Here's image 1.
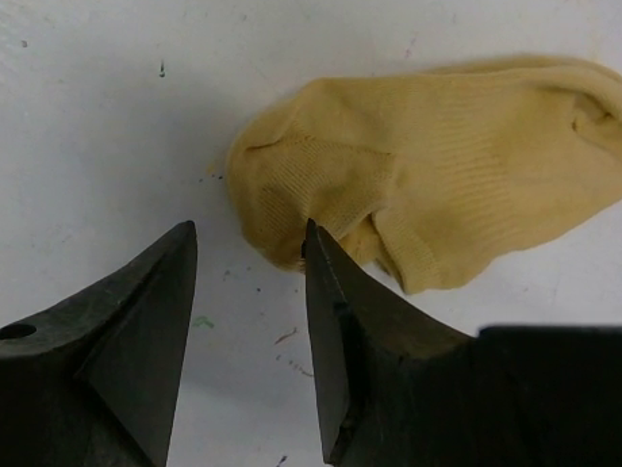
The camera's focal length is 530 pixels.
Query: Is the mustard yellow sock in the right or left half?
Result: right
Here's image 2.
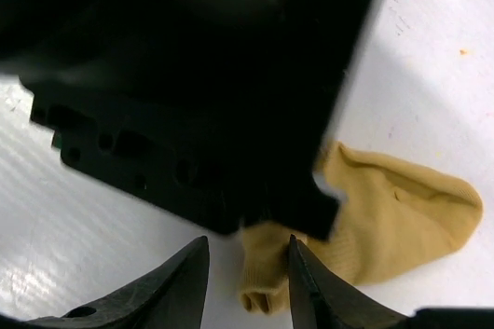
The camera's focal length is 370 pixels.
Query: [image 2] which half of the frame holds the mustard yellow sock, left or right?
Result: right
